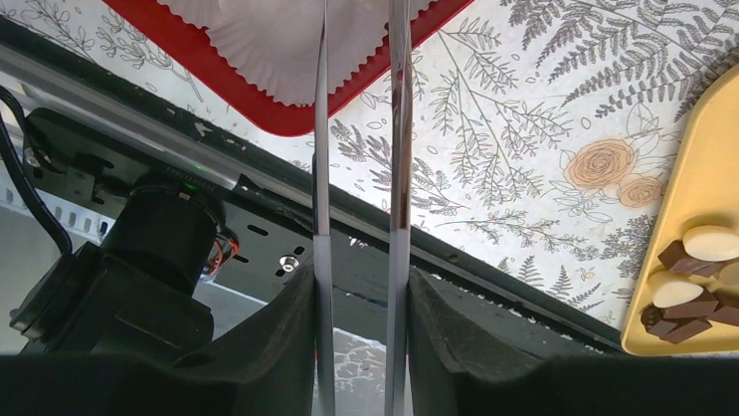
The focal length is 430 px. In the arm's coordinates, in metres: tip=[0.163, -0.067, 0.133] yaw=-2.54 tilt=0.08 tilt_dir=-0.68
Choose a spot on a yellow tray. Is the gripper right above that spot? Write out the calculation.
Yellow tray: at (730, 181)
Where the gripper would land: (373, 90)
Error right in the image ≈ 0.227 m
Error up in the image ≈ -0.053 m
Image right, in the arm's axes = (cos(yaw), sin(yaw)) = (cos(-2.54), sin(-2.54)) = (-0.824, -0.566)
Image up, in the arm's axes = (-sin(yaw), cos(yaw)) = (0.566, -0.824)
Move = error right × image right + error up × image up = 0.227 × (-0.824, -0.566) + (-0.053) × (0.566, -0.824) = (-0.217, -0.085) m
Goal = tip + move = (0.163, -0.067) + (-0.217, -0.085) = (-0.054, -0.152) m
Length of the move = √((-0.217)² + (-0.085)²) = 0.233 m
Lined up (within 0.02 m)? 0.233 ≥ 0.02, so no
